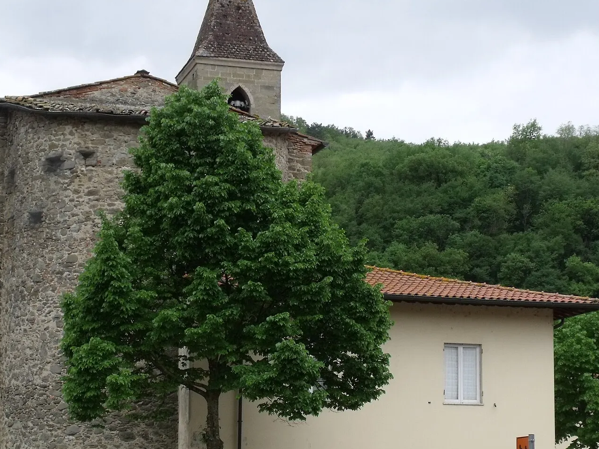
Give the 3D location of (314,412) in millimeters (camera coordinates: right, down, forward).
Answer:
(229, 2960, 17915)

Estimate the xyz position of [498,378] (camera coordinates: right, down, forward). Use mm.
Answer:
(3973, 3084, 22899)

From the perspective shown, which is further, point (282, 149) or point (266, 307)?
point (282, 149)

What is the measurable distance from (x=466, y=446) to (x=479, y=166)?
5665 cm

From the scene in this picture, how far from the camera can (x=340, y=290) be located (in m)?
18.3

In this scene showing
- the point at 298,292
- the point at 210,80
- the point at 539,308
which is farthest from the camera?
the point at 210,80

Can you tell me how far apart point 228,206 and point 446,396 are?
7.06 m

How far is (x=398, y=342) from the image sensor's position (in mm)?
22174

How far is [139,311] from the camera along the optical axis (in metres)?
18.0

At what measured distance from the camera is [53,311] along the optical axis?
75.4ft

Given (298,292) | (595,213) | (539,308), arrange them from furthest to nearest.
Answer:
(595,213) > (539,308) > (298,292)

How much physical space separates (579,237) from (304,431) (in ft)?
167

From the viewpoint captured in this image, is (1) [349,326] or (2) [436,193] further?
(2) [436,193]

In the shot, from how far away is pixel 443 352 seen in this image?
22518 mm

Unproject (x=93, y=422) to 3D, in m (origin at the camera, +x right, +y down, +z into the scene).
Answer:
(-4.04, 3.90, 22.20)

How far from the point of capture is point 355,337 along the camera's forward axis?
60.2 feet

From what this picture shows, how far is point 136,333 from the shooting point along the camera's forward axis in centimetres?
1848

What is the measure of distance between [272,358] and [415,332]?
18.1 ft

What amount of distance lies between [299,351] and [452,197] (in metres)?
55.5

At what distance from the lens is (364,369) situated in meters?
18.8

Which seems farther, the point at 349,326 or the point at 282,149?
the point at 282,149

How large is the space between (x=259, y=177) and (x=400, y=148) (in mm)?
61560

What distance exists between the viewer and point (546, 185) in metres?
74.9
